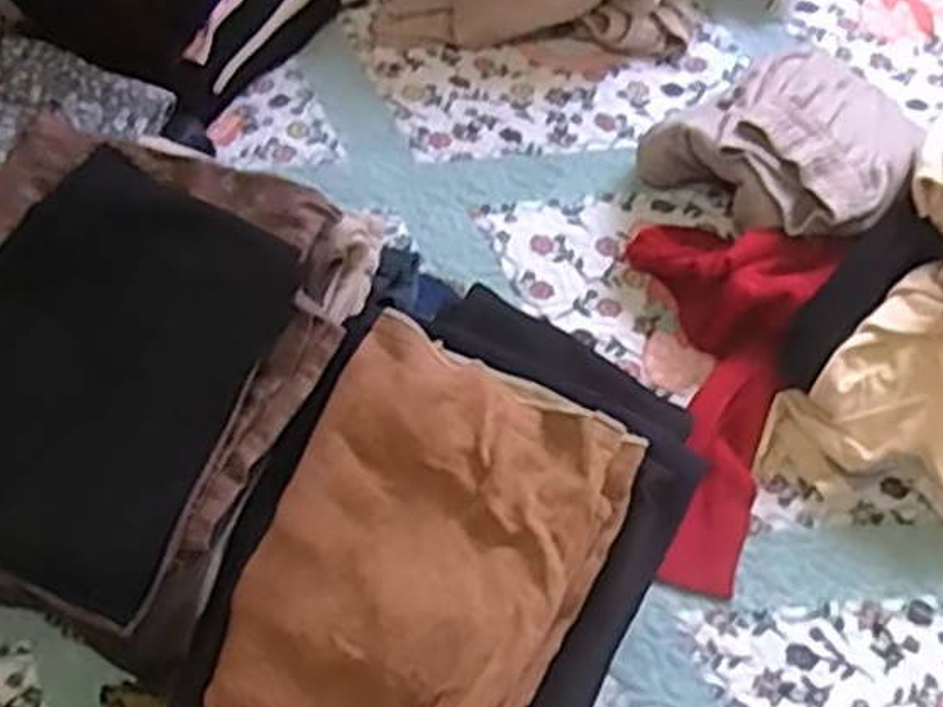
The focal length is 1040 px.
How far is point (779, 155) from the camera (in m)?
1.02
